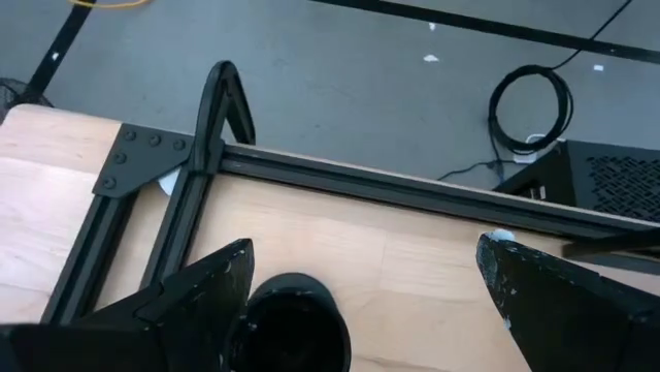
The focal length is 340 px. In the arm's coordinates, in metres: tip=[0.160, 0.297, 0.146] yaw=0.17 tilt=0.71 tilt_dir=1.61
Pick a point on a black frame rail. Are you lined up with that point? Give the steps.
Black frame rail: pixel (413, 191)
Spot straight below the gripper: (325, 284)
Error right in the picture: about 0.068 m
Error up in the picture: about 0.071 m
Picture right, in the arm's axes = (cos(yaw), sin(yaw)) = (cos(0.17), sin(0.17)) = (0.986, 0.169)
Picture up, in the arm's axes = (-sin(yaw), cos(yaw)) = (-0.169, 0.986)
Move = error right * picture right + error up * picture up = 0.068 * (0.986, 0.169) + 0.071 * (-0.169, 0.986) = (0.055, 0.081) m
Goal = tip + move = (0.160, 0.297) + (0.055, 0.081) = (0.215, 0.378) m
Distance to move = sqrt(0.055^2 + 0.081^2) = 0.098 m
Lined up (within 0.02 m)? 0.098 >= 0.02, so no
